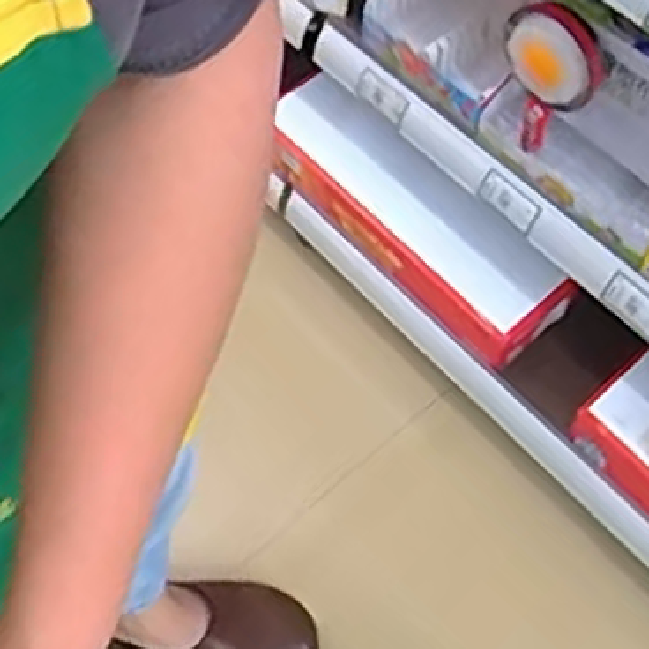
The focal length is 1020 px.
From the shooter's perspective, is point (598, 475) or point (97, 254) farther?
point (598, 475)

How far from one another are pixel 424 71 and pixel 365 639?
2.054 ft

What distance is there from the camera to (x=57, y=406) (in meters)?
0.328

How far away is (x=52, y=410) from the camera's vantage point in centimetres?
32.9

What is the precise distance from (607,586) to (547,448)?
7.64 inches

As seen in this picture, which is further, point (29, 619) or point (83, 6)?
point (29, 619)

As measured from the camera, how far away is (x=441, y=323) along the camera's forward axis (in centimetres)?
109.4

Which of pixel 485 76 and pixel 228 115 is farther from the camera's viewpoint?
pixel 485 76

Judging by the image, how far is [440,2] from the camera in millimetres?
1000

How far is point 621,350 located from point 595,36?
0.416m

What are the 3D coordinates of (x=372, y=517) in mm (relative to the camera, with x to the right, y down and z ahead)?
(57, 219, 1198)

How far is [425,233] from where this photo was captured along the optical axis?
3.593ft

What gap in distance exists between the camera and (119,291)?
0.309 meters

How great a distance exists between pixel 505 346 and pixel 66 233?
78.3cm

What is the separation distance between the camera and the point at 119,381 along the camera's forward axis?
0.322 metres

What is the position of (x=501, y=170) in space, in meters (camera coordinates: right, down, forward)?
(0.159, -0.138, 0.899)

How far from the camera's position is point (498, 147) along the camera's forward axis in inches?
35.23

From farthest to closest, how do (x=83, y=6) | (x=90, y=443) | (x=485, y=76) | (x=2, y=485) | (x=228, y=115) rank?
1. (x=485, y=76)
2. (x=2, y=485)
3. (x=90, y=443)
4. (x=228, y=115)
5. (x=83, y=6)

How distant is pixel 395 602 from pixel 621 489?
12.22 inches

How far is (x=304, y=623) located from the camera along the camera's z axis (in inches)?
42.76

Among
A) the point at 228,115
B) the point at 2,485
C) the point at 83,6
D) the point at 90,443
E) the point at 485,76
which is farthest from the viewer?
the point at 485,76

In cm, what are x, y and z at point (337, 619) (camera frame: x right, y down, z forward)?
(1.7, 32.3, 117.1)

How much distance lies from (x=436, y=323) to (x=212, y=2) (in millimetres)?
862
